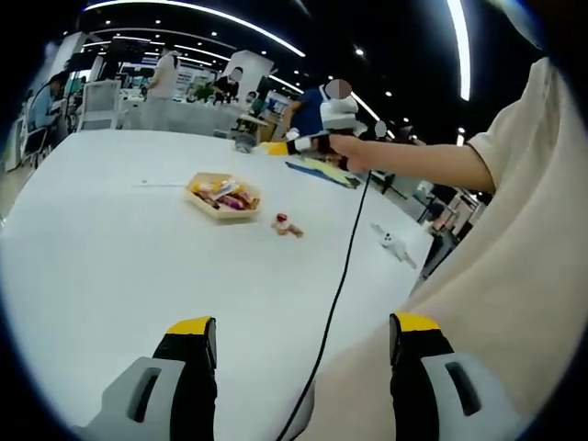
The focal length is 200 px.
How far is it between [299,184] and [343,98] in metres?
0.578

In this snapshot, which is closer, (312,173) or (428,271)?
(312,173)

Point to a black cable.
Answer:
(345, 268)

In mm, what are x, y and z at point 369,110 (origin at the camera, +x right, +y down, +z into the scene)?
(2131, -3487, 4838)

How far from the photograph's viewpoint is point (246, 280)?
31.5 centimetres

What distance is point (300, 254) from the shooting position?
1.453ft

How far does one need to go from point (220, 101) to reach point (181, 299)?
316.9cm

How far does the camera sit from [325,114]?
32.7 cm

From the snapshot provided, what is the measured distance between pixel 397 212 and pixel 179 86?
6509 millimetres

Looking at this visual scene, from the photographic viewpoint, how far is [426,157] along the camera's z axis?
250mm

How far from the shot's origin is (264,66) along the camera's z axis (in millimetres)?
4309

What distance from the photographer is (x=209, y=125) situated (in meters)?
2.094

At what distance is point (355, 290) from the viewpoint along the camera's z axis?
41.8 centimetres

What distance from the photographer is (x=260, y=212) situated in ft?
1.710

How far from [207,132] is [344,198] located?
2124 millimetres

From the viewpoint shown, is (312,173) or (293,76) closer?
(312,173)

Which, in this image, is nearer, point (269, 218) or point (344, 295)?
point (344, 295)

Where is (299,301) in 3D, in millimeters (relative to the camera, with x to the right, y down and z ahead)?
(2, 132, 327)
